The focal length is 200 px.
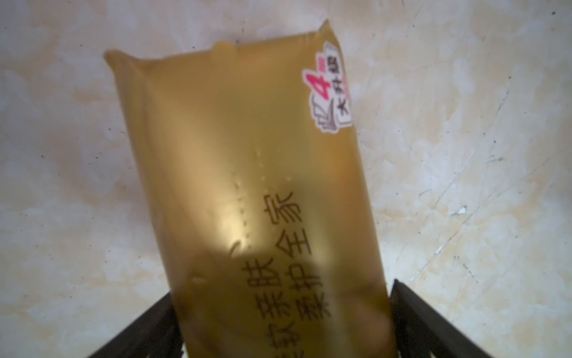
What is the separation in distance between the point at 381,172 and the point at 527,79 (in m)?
0.13

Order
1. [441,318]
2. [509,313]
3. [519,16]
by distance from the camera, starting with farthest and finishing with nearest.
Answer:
1. [509,313]
2. [519,16]
3. [441,318]

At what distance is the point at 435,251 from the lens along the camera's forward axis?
15.8cm

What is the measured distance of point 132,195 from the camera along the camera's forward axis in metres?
0.13

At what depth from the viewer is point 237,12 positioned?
130mm

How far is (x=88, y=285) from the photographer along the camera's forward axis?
136 mm

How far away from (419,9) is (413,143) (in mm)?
87

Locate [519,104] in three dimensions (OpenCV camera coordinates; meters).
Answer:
(0.180, -0.053, 0.155)

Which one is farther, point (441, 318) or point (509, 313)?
point (509, 313)

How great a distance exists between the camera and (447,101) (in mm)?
149

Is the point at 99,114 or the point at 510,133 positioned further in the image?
the point at 510,133

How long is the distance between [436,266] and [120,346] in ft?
0.64

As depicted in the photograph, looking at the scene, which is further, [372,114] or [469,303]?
[469,303]

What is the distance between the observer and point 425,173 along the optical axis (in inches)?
5.97

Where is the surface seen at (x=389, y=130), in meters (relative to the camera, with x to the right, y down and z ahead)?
(0.074, -0.032, 0.146)

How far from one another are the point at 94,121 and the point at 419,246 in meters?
0.24

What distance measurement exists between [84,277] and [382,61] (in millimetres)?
239

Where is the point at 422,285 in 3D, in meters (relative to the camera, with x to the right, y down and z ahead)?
(0.106, 0.078, 0.159)

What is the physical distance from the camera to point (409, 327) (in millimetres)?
78

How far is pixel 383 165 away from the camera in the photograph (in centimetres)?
14.8

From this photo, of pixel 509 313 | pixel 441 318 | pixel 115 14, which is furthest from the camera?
pixel 509 313

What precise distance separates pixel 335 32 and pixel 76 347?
0.26 m

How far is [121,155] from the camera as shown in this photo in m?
0.13
